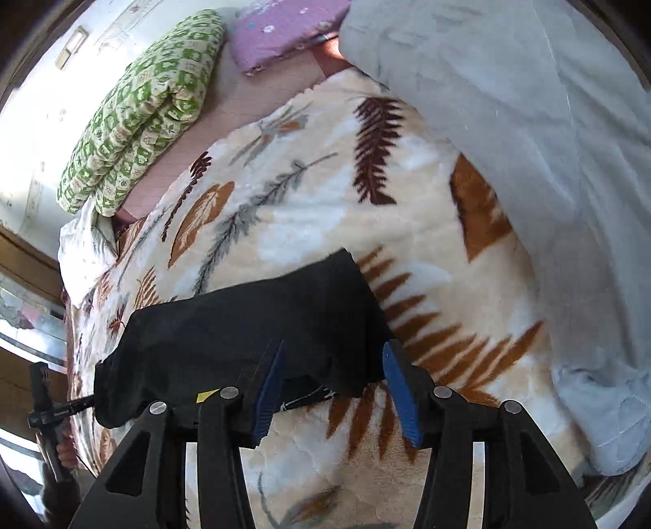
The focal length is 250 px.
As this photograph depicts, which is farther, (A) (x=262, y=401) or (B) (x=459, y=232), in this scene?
(B) (x=459, y=232)

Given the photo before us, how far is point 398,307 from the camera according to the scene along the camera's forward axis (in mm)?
166

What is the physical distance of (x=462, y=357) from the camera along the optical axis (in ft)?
0.43

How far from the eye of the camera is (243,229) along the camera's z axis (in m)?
0.28

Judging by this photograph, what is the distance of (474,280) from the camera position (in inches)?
5.88

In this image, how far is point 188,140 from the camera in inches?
16.58

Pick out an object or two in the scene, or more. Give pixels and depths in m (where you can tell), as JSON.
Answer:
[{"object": "pants", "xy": [243, 325], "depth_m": 0.193}, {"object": "grey quilt", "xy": [529, 142]}, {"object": "green patterned folded quilt", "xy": [142, 109]}, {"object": "purple pillow", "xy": [276, 36]}]

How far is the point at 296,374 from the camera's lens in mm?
158

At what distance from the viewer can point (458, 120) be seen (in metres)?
0.14

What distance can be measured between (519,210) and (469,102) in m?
0.08

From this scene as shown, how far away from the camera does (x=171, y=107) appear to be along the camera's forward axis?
30.8 centimetres

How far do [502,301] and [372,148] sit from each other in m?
0.20

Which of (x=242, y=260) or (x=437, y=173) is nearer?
(x=437, y=173)

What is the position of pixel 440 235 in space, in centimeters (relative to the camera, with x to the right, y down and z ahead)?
(8.1, -3.3, 17.2)

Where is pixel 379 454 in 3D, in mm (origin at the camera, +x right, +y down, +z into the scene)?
(29, 107, 124)

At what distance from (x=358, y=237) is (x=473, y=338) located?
0.389ft

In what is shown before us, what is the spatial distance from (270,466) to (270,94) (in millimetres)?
569

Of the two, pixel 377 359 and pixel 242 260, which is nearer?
pixel 377 359
